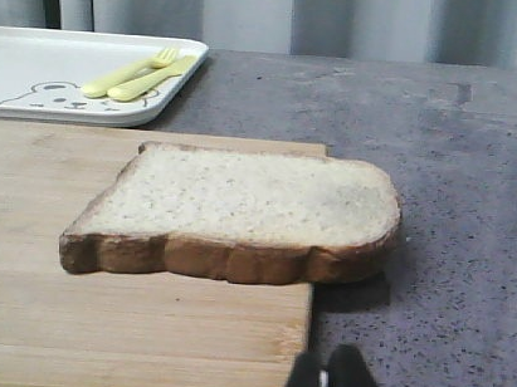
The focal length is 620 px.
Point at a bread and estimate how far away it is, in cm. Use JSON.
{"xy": [279, 219], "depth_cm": 27.2}
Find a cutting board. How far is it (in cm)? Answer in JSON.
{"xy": [30, 342], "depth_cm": 21.5}
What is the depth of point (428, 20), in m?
0.707
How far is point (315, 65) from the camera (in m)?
0.678
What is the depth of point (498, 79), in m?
0.668
